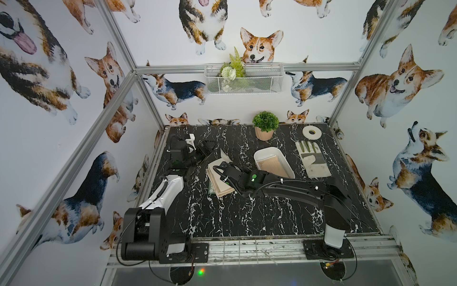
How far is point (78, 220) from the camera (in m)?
0.60
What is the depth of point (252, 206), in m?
0.88
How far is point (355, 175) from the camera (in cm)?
104.1
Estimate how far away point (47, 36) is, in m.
0.52
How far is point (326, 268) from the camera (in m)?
0.77
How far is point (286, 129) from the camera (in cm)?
123.2
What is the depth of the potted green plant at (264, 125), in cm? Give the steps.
Edges: (252, 119), (275, 131)
True span ≈ 15.1 cm
Span in the image = √((275 − 252)² + (131 − 119)²) = 26 px
Focal length ≈ 180 px
Distance = focal length × true span / span in the image = 180 × 15.1 / 26 = 104.5 cm
